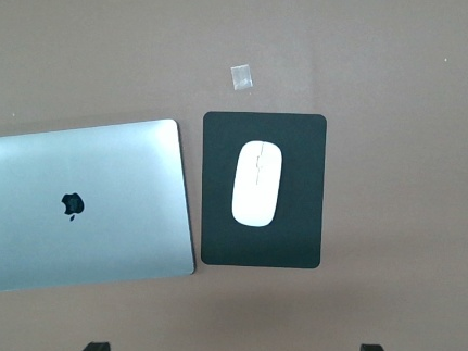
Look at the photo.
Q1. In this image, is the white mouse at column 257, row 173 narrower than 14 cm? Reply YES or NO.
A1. YES

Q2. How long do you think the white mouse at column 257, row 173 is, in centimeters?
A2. The overall length of the white mouse at column 257, row 173 works out to 11.1 cm.

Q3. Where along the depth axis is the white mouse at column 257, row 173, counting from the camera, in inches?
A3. Seen from the camera, the white mouse at column 257, row 173 lies at a depth of 21.3 in.

